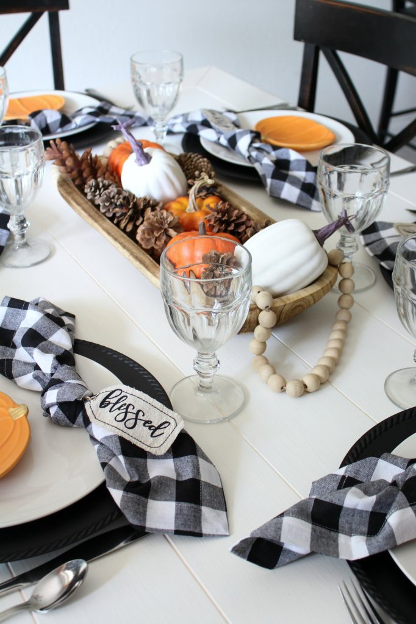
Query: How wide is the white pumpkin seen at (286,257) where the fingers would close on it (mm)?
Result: ~78 millimeters.
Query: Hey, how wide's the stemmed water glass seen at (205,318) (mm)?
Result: ~75 millimeters.
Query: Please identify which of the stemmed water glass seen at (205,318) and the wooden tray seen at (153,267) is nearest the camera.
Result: The stemmed water glass.
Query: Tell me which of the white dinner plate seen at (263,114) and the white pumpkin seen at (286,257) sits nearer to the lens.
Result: The white pumpkin.
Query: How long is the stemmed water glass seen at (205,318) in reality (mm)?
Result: ~180 millimeters.
